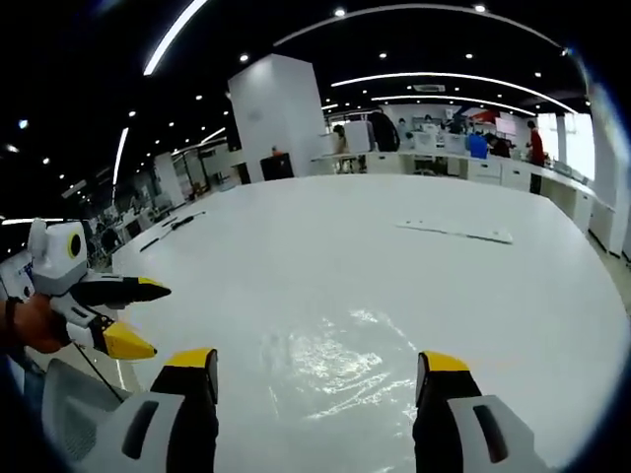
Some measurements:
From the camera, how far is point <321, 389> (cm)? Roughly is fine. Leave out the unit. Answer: 18
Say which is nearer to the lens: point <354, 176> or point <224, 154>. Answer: point <354, 176>
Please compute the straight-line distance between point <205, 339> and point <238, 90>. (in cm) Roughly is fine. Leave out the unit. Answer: 341
